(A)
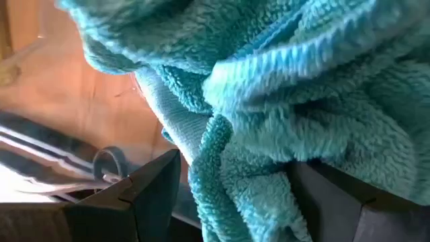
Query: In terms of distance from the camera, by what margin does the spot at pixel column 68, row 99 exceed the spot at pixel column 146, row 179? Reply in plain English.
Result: The spot at pixel column 68, row 99 is farther by 133 mm.
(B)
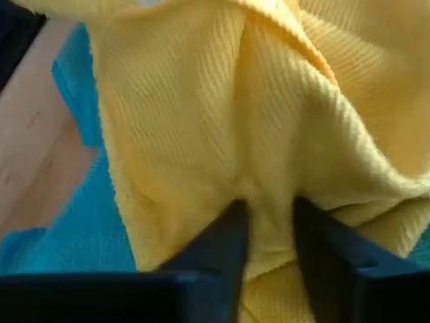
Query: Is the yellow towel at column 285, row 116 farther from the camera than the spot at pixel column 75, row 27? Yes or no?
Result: No.
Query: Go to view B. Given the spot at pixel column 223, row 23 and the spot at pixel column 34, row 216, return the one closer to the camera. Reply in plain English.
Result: The spot at pixel column 223, row 23, it seems.
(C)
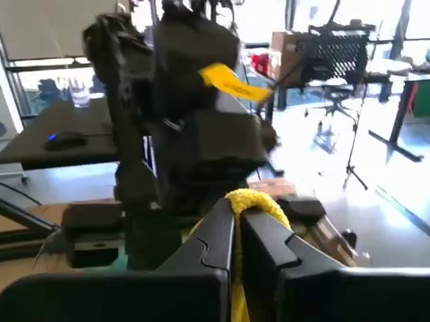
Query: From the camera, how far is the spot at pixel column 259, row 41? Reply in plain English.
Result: It's about 3212 mm away.
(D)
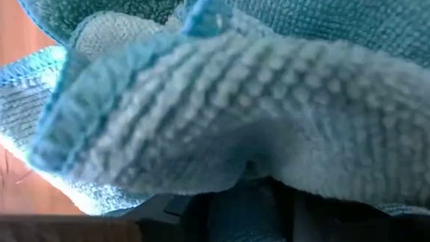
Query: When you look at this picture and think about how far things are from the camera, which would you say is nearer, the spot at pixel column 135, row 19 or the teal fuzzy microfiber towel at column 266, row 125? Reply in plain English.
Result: Should be the teal fuzzy microfiber towel at column 266, row 125.
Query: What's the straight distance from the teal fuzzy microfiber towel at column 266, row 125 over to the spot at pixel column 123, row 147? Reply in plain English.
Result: ~33 mm
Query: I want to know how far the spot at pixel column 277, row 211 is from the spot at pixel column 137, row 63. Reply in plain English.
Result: About 74 mm.
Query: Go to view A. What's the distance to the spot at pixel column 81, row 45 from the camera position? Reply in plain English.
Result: Approximately 182 mm.
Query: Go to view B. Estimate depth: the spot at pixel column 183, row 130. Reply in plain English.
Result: 94 mm from the camera.
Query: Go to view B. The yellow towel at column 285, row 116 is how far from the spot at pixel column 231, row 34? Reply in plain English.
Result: They're about 29 mm apart.
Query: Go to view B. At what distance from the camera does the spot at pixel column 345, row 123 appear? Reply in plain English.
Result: Roughly 80 mm from the viewpoint.
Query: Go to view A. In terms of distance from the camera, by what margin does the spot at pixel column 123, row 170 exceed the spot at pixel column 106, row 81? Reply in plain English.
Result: 29 mm behind.
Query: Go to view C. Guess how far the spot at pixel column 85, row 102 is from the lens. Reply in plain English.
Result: Around 1291 mm.
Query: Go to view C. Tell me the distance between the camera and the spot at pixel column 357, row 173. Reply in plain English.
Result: The depth is 2610 mm.
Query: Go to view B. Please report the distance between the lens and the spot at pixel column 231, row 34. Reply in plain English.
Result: 86 mm or so.
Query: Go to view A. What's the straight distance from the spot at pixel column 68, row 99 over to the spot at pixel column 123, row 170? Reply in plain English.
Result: Straight line: 86 mm.
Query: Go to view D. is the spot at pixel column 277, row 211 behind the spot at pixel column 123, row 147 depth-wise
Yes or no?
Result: Yes.
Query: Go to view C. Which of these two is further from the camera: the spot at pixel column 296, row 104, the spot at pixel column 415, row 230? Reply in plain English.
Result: That's the spot at pixel column 296, row 104.
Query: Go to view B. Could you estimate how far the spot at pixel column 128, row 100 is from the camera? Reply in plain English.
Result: Maybe 98 mm.
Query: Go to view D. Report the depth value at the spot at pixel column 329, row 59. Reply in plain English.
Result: About 53 mm.
